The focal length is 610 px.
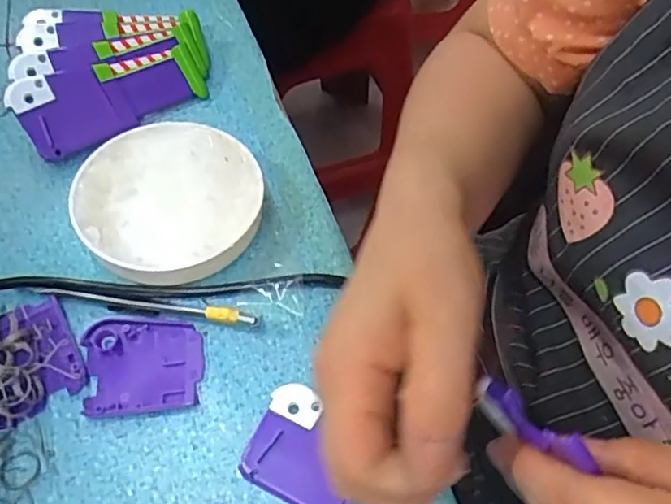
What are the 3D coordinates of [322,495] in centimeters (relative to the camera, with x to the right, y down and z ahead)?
(-0.6, 11.5, 28.8)

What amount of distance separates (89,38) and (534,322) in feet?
1.109

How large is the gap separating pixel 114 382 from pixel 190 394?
4.0 cm

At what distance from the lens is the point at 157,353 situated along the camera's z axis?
0.322 meters

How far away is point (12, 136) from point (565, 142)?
13.49 inches

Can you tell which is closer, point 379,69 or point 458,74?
point 458,74

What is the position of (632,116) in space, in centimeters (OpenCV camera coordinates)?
(12.4, -5.7, 25.6)

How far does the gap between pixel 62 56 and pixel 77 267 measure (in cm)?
14.6

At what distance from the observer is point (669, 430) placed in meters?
0.298

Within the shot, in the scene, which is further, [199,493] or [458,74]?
[458,74]

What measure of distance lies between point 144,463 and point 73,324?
9.0 centimetres

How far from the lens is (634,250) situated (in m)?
0.270

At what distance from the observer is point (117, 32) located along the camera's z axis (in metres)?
0.423

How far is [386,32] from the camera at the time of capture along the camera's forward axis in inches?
35.98

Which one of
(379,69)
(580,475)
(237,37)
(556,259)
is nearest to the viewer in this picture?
(580,475)

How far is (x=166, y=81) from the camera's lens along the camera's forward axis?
0.414 metres

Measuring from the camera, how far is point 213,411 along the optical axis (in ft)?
1.022

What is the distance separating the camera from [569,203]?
11.90 inches

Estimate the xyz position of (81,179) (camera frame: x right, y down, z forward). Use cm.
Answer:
(-14.8, -4.2, 35.3)

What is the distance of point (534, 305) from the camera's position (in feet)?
1.178

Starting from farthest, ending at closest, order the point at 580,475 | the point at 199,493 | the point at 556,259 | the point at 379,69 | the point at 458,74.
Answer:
the point at 379,69
the point at 458,74
the point at 556,259
the point at 199,493
the point at 580,475

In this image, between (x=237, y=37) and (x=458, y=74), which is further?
(x=237, y=37)

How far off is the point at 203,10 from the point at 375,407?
0.380 m
